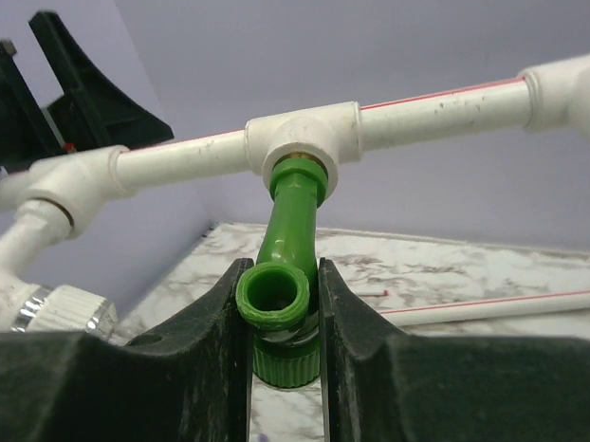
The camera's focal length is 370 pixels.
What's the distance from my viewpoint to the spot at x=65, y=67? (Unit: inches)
9.7
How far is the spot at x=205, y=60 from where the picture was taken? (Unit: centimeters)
71.7
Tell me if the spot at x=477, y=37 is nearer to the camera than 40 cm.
no
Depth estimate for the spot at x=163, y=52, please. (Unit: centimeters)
75.0
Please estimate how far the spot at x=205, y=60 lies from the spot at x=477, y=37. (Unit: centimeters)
47.9
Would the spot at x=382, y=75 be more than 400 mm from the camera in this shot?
yes
